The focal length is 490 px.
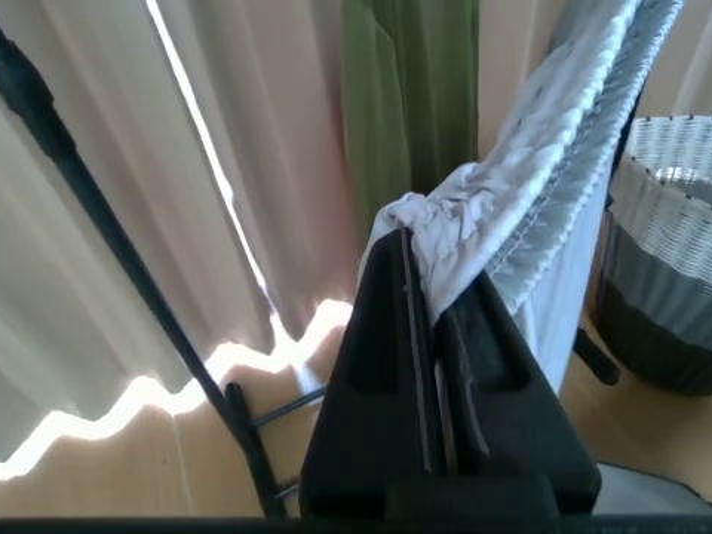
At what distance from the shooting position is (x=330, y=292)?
45.65 inches

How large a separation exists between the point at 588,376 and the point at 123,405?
102.7 centimetres

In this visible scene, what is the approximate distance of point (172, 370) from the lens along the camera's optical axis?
3.443 feet

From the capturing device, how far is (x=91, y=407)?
3.410ft

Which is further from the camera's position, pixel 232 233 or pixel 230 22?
pixel 232 233

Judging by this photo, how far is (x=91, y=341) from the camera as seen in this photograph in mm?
941

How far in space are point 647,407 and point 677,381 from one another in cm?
8.1

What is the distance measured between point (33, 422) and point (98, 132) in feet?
2.200

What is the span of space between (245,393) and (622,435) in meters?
0.818

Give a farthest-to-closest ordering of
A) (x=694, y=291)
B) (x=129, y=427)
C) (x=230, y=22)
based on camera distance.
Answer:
1. (x=129, y=427)
2. (x=694, y=291)
3. (x=230, y=22)

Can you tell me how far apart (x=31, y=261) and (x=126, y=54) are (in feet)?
1.223

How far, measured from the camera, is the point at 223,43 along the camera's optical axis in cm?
66.3

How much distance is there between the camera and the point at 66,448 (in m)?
1.029

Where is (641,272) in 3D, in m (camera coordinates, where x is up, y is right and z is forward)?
(-0.010, 0.553, 0.898)

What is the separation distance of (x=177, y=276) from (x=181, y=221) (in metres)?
0.114

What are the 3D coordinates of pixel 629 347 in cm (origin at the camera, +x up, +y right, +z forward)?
(-18.0, 60.9, 103.2)

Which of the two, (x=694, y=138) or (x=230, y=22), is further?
(x=694, y=138)

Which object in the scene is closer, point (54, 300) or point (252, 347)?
point (54, 300)

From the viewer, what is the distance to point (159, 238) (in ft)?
2.728

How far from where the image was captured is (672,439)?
94.0 centimetres

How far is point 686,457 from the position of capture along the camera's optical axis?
91.3 centimetres

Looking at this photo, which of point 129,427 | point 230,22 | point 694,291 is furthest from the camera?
point 129,427

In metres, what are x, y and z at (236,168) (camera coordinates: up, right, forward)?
(0.160, -0.193, 0.798)
